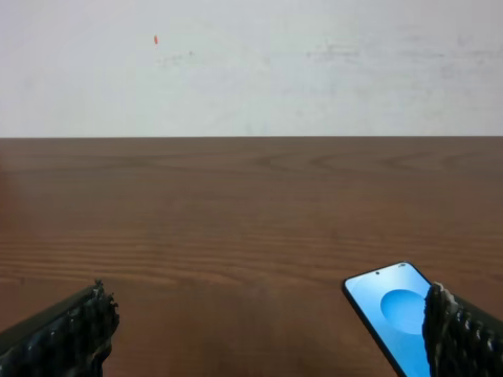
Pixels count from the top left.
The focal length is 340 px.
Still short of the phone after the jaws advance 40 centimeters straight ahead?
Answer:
no
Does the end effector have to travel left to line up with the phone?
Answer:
no
